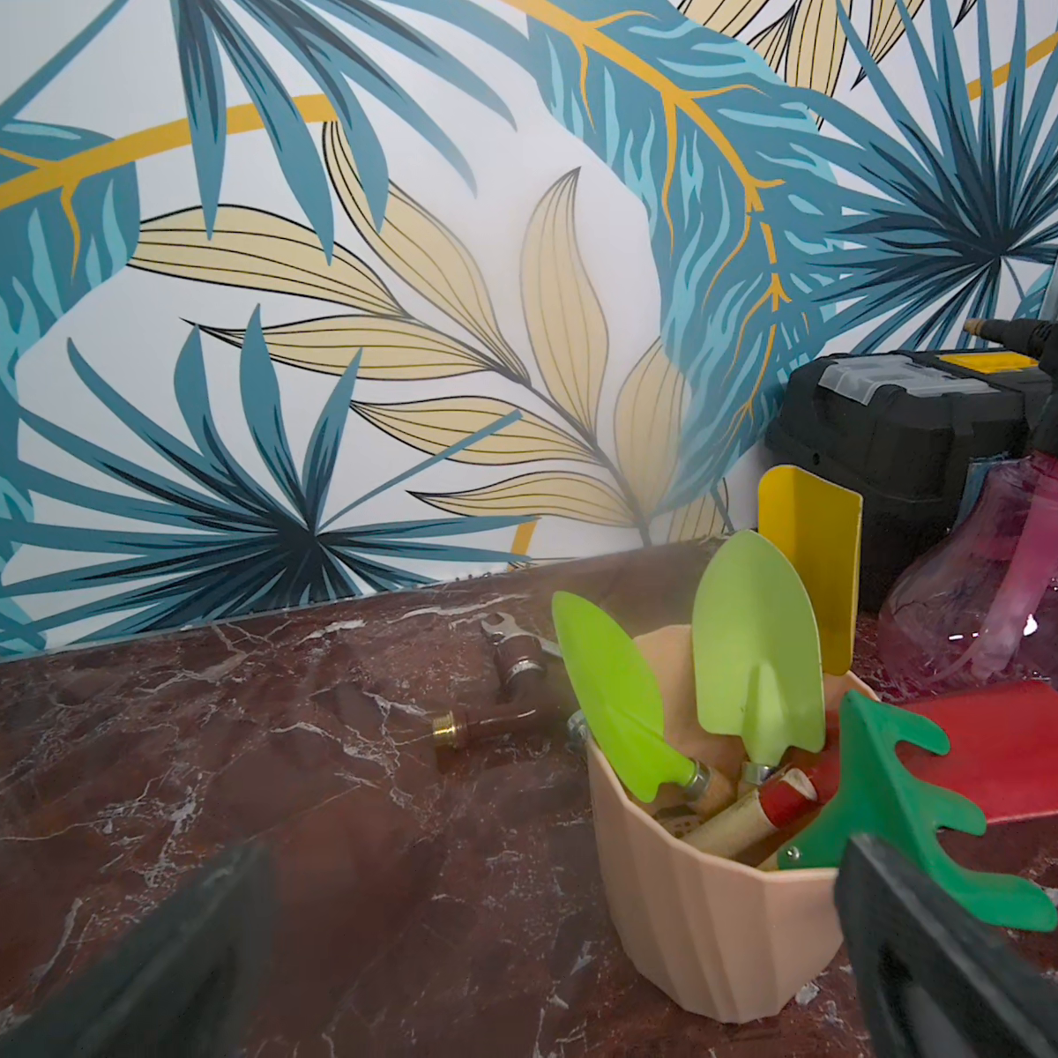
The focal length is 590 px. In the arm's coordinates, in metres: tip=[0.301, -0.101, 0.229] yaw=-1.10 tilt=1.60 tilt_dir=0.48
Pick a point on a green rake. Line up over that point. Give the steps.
Green rake: at (897, 806)
Spot straight below the gripper: below the picture
Offset right in the picture ≈ 0.113 m
Offset up in the picture ≈ 0.072 m
Picture right, in the arm's axes = (cos(yaw), sin(yaw)) = (cos(-1.10), sin(-1.10)) = (0.454, -0.891)
Picture up, in the arm's axes = (-sin(yaw), cos(yaw)) = (0.891, 0.454)
Move = offset right × picture right + offset up × picture up = 0.113 × (0.454, -0.891) + 0.072 × (0.891, 0.454) = (0.115, -0.068) m
Goal = tip + move = (0.301, -0.101) + (0.115, -0.068) = (0.416, -0.169) m
Distance to move = √(0.115² + (-0.068)²) = 0.134 m
Already lined up (within 0.02 m)? 0.134 ≥ 0.02, so no
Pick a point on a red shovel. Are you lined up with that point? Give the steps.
Red shovel: at (1009, 751)
Spot straight below the gripper: below the picture
Offset right in the picture ≈ 0.172 m
Offset up in the picture ≈ 0.101 m
Picture right, in the arm's axes = (cos(yaw), sin(yaw)) = (cos(-1.10), sin(-1.10)) = (0.454, -0.891)
Picture up, in the arm's axes = (-sin(yaw), cos(yaw)) = (0.891, 0.454)
Move = offset right × picture right + offset up × picture up = 0.172 × (0.454, -0.891) + 0.101 × (0.891, 0.454) = (0.168, -0.107) m
Goal = tip + move = (0.301, -0.101) + (0.168, -0.107) = (0.469, -0.208) m
Distance to move = √(0.168² + (-0.107)²) = 0.199 m
Lined up (within 0.02 m)? 0.199 ≥ 0.02, so no
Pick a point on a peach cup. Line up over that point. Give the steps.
Peach cup: at (706, 915)
Spot straight below the gripper: below the picture
Offset right in the picture ≈ 0.060 m
Offset up in the picture ≈ 0.077 m
Picture right, in the arm's axes = (cos(yaw), sin(yaw)) = (cos(-1.10), sin(-1.10)) = (0.454, -0.891)
Picture up, in the arm's axes = (-sin(yaw), cos(yaw)) = (0.891, 0.454)
Move = offset right × picture right + offset up × picture up = 0.060 × (0.454, -0.891) + 0.077 × (0.891, 0.454) = (0.096, -0.019) m
Goal = tip + move = (0.301, -0.101) + (0.096, -0.019) = (0.397, -0.120) m
Distance to move = √(0.096² + (-0.019)²) = 0.098 m
Already lined up (within 0.02 m)? 0.098 ≥ 0.02, so no
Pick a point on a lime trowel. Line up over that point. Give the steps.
Lime trowel: at (756, 642)
Spot straight below the gripper: below the picture
Offset right in the picture ≈ 0.105 m
Offset up in the picture ≈ 0.182 m
Picture right, in the arm's axes = (cos(yaw), sin(yaw)) = (cos(-1.10), sin(-1.10)) = (0.454, -0.891)
Picture up, in the arm's axes = (-sin(yaw), cos(yaw)) = (0.891, 0.454)
Move = offset right × picture right + offset up × picture up = 0.105 × (0.454, -0.891) + 0.182 × (0.891, 0.454) = (0.210, -0.011) m
Goal = tip + move = (0.301, -0.101) + (0.210, -0.011) = (0.511, -0.112) m
Distance to move = √(0.210² + (-0.011)²) = 0.210 m
Already lined up (within 0.02 m)? 0.210 ≥ 0.02, so no
